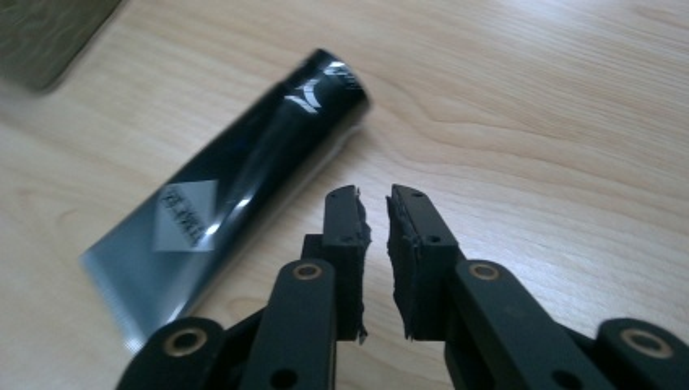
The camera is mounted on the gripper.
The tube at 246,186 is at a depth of 14.5 centimeters.
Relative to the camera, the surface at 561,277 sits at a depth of 14.7 centimeters.
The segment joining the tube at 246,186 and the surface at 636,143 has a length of 17.9 centimeters.
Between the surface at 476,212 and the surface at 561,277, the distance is 4.3 centimeters.
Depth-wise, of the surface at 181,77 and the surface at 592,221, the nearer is the surface at 592,221.
